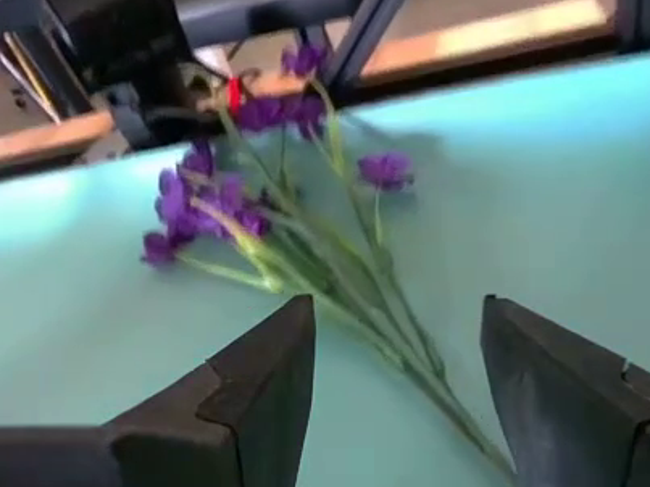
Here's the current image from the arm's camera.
In the left-right direction, the purple flower at [255, 215] is displaced from the claw by 6.4cm left.
The picture puts the purple flower at [255, 215] at a depth of 28.7cm.
